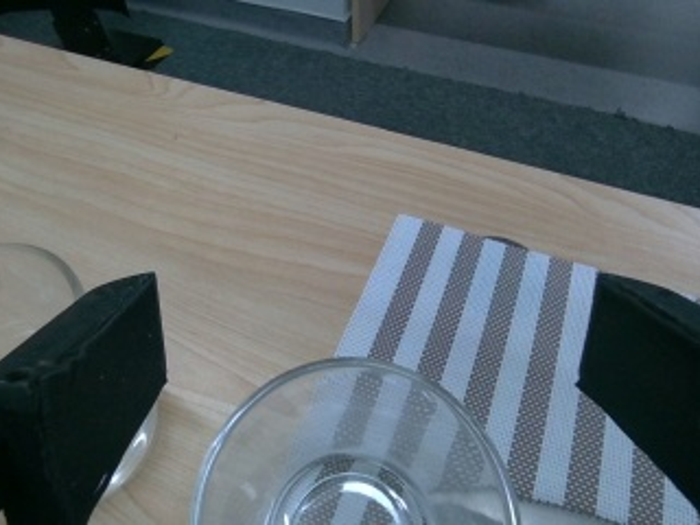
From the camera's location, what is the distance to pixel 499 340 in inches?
8.71

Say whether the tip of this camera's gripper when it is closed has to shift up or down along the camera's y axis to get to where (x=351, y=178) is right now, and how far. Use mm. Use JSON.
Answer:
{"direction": "up", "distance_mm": 56}

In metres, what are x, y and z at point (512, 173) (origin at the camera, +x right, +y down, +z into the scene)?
(0.095, -0.052, 0.283)

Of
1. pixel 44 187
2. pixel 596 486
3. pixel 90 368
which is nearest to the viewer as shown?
pixel 90 368

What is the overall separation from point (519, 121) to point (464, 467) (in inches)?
48.16

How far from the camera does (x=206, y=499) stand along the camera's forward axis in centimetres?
10.8

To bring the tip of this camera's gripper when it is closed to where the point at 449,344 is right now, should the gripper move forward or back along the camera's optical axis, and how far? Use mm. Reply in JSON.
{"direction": "forward", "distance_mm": 108}

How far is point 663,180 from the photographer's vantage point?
1089 millimetres

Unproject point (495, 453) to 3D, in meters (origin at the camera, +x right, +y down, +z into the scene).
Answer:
(0.034, 0.045, 0.113)

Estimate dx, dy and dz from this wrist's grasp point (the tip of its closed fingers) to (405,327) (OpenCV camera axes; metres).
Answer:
(0.022, 0.024, 0.113)

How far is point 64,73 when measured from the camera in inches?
13.79

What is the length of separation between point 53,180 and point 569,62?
1.43 meters

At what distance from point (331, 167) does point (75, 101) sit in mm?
197

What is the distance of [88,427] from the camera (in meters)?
0.06

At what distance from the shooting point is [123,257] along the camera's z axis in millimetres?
250

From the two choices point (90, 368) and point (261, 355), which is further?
point (261, 355)

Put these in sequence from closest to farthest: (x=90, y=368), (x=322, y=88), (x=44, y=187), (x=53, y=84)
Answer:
(x=90, y=368) < (x=44, y=187) < (x=53, y=84) < (x=322, y=88)

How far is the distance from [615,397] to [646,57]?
1606 millimetres

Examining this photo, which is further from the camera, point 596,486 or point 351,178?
point 351,178

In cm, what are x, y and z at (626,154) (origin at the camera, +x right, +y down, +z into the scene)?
(65.0, -25.5, 113.9)

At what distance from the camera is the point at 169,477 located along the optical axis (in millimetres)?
187

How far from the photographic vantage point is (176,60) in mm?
1400

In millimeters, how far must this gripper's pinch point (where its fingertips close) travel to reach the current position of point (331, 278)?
129

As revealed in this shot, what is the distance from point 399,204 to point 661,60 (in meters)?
1.47

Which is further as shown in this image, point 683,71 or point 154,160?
point 683,71

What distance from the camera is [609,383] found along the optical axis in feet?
0.30

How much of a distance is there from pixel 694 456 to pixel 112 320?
89mm
